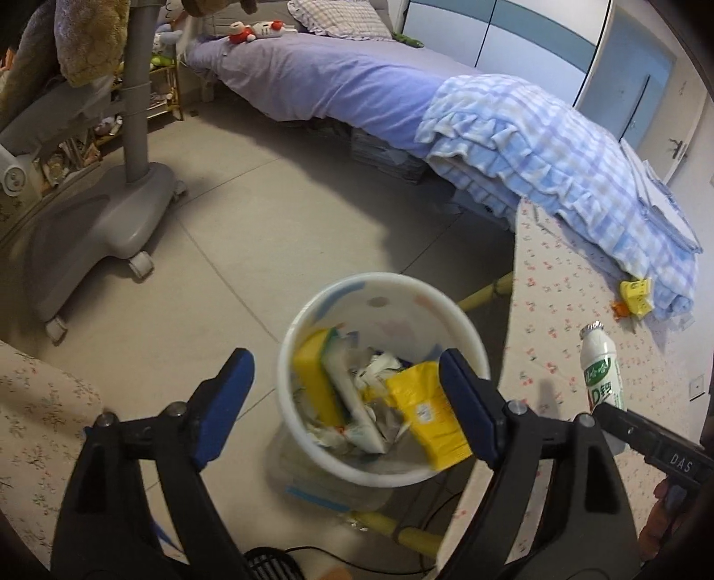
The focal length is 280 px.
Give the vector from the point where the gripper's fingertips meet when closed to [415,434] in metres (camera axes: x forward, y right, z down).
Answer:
(0.062, 0.056, 0.089)

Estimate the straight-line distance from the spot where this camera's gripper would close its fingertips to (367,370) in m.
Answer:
0.187

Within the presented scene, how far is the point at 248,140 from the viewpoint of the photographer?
3.063 feet

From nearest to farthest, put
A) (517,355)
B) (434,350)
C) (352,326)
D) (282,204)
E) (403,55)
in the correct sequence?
(517,355), (434,350), (352,326), (282,204), (403,55)

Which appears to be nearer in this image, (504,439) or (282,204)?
(504,439)

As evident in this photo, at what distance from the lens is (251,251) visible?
63.0 cm

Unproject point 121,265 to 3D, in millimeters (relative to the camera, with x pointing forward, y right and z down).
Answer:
(542, -590, -40)

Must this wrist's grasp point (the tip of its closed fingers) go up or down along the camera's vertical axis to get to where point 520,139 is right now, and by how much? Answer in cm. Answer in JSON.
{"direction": "up", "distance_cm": 27.5}

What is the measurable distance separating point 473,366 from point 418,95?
1.860 ft

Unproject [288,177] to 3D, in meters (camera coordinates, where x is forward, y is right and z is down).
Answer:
(0.814, -0.183, -0.326)

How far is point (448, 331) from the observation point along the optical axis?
260 millimetres

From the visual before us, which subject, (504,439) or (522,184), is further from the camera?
(522,184)

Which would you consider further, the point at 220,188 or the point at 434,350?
the point at 220,188

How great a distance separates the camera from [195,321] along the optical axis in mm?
507

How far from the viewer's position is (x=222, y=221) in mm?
674

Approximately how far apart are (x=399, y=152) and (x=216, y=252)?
63.5 centimetres

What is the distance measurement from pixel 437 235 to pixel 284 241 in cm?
42.9

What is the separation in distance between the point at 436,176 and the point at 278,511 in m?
1.110

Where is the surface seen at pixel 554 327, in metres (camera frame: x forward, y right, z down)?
(0.249, 0.242, 0.054)

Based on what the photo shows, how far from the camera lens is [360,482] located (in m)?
0.156

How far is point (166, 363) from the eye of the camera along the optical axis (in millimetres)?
444

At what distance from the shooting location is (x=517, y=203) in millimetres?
439

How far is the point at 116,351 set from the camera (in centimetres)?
42.7

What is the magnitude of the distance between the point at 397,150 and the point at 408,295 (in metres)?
0.710

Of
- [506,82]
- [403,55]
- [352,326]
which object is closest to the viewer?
[352,326]

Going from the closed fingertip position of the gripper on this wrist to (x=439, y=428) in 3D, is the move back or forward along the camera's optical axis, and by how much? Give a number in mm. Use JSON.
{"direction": "forward", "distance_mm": 61}

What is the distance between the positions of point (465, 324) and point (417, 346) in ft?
0.273
